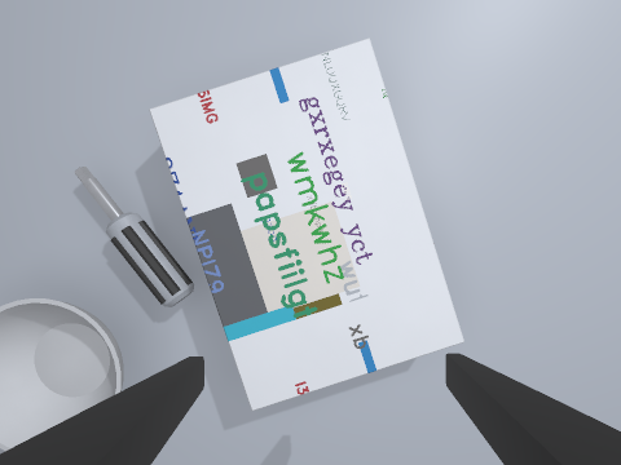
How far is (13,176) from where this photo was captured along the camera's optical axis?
25.1cm

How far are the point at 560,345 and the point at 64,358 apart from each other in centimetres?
36.3

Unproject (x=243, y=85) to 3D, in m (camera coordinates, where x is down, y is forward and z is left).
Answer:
(-0.087, 0.203, 0.039)

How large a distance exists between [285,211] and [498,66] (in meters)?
0.188

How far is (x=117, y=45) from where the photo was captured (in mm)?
246

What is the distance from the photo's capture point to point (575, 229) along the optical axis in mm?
244

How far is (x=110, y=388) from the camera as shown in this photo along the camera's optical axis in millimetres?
244

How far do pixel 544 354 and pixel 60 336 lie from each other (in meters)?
0.353

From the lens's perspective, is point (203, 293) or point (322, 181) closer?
point (322, 181)

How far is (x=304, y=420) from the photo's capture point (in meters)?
0.253

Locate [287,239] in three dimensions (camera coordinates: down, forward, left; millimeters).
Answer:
(4, 206, 13)

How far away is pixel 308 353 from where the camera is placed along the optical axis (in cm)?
20.8

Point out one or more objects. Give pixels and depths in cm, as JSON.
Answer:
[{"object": "bowl", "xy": [35, 368], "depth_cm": 25.2}, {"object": "box", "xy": [308, 224], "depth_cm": 20.5}, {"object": "screwdriver", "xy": [140, 247], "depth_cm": 22.6}]

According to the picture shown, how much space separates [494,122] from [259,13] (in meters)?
0.186

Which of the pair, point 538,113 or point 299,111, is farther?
point 538,113

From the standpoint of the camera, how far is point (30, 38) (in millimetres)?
248

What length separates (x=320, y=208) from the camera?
20.5 cm
